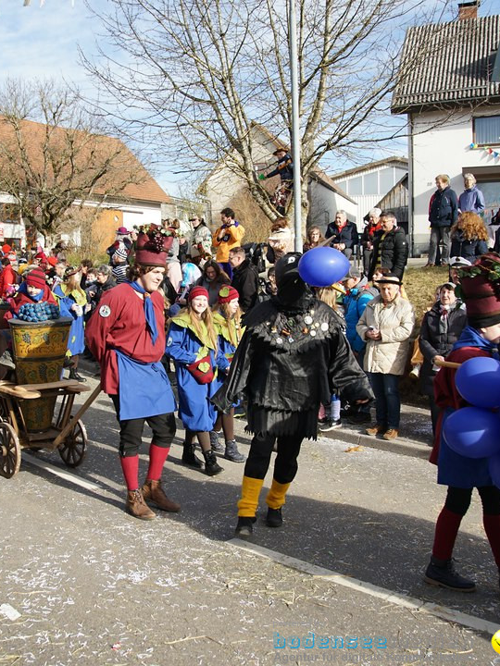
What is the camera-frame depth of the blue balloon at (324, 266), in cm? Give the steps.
Edge pixels: (297, 266), (350, 266)
Actual size across the line of sight: about 33.4 cm
Apparent size = 350 - 297 = 53 px
Focal length: about 720 px
Depth = focal length * actual size / apparent size = 720 * 33.4 / 53 = 453.7 cm
